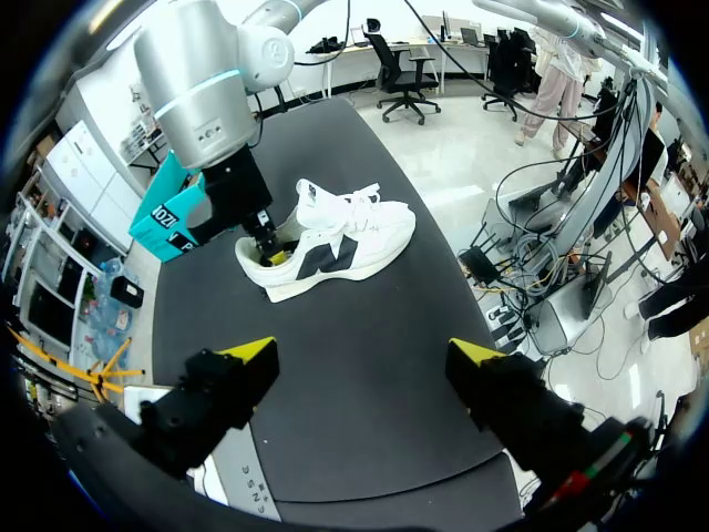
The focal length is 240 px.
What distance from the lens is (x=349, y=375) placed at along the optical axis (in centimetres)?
31.0

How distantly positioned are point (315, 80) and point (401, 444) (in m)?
3.57

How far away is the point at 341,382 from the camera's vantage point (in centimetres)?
30.6

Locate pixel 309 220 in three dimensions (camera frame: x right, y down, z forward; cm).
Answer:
(-6.3, -5.3, 29.5)

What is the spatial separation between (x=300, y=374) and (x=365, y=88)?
3.57m

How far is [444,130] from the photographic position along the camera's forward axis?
1837mm

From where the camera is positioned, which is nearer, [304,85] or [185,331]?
[185,331]

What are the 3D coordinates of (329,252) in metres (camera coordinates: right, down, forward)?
(-0.042, -0.013, 0.338)

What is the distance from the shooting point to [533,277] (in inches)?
34.24

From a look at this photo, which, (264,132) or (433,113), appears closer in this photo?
(264,132)

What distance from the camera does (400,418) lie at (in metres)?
0.27

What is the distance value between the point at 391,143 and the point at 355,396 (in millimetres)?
1958

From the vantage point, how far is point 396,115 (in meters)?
2.07

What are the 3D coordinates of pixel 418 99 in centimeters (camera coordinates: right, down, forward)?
(60.3, -163.8, 189.9)

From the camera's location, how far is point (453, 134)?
1.78 metres

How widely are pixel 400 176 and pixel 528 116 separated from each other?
2.10 meters

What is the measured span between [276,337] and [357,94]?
10.670ft

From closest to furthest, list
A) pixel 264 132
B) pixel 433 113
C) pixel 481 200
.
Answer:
pixel 264 132 → pixel 481 200 → pixel 433 113

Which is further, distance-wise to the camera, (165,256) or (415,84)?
(415,84)

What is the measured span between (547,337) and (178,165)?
158.9cm

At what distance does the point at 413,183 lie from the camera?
152.7 centimetres

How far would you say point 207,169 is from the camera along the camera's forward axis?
7.55 inches

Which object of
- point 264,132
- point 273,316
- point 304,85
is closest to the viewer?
point 273,316
